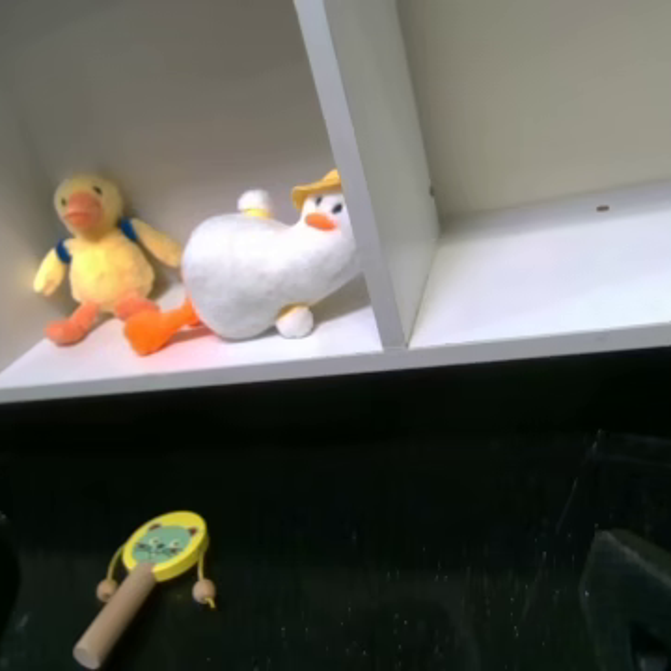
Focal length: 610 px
Sweeping the yellow duck plush near (101, 254) away from the white goose plush near (263, 267) means moving it which way in the image, right or left?
A: right
B: left
B: left
Suppose you trimmed away the left half of the picture. Would most of the yellow duck plush near (101, 254) remain?
A: yes
B: no
B: no
What sign is the small yellow rattle drum near (164, 548)'s horizontal offset from centre if leftward counts as positive, negative or positive?
A: negative
B: positive
B: positive
